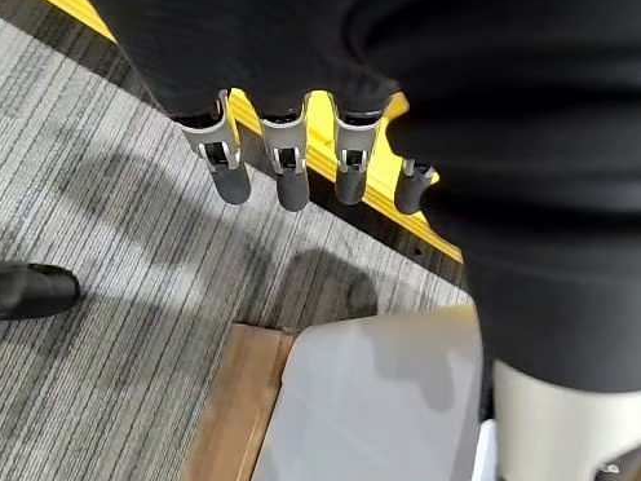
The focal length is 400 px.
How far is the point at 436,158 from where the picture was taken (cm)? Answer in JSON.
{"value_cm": 6.4}

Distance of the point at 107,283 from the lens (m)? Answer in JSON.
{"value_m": 0.509}

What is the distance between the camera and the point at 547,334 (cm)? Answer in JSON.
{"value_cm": 5.9}

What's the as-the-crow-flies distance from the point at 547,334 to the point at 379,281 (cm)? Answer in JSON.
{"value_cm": 67.8}

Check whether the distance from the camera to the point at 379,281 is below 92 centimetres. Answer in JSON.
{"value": true}

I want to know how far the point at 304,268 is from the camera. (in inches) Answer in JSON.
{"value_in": 25.5}

